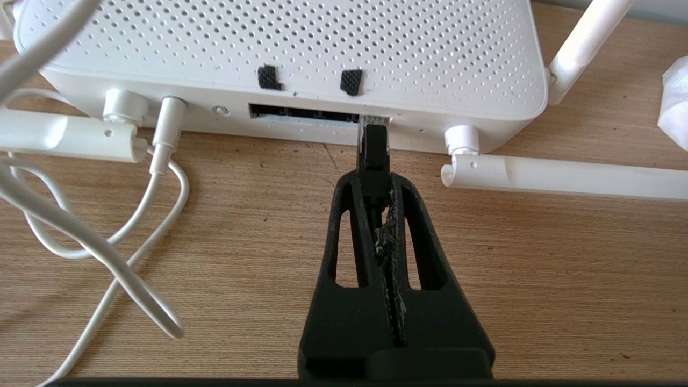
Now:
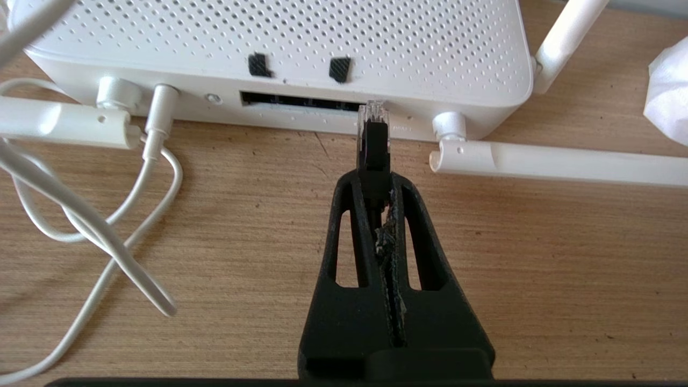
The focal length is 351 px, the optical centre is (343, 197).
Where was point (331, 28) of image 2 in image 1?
[342, 39]
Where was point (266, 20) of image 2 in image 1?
[276, 31]
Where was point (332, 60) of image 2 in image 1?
[343, 72]
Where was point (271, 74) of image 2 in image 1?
[281, 87]
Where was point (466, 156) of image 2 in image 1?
[479, 170]
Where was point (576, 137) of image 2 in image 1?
[589, 149]
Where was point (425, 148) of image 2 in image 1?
[436, 159]
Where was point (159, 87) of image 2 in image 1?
[166, 99]
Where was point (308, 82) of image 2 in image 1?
[319, 95]
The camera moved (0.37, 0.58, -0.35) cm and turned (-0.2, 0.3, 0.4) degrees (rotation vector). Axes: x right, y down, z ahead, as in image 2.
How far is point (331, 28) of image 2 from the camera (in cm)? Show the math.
In image 1: (342, 39)
Lens distortion: small
Without the rotation = (342, 39) rotated by (0.2, -0.3, -0.4) degrees = (339, 38)
Disparity in y = 38 - 28 = 10 px
Pixels from centre = 38 - 197 = -159 px
Depth = (focal length · move down - pixels from centre · move ahead) / disparity = (351 · 0.58 - (-159) · (-0.35)) / 10 = (203.58 - 55.65) / 10 = 147.93 / 10 = 14.8 cm
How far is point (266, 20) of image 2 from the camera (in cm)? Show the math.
In image 1: (276, 31)
Lens distortion: small
Without the rotation = (276, 31) rotated by (0.2, -0.3, -0.4) degrees = (273, 30)
Disparity in y = 30 - 20 = 10 px
Pixels from centre = 30 - 197 = -167 px
Depth = (focal length · move down - pixels from centre · move ahead) / disparity = (351 · 0.58 - (-167) · (-0.35)) / 10 = (203.58 - 58.45) / 10 = 145.13 / 10 = 14.5 cm
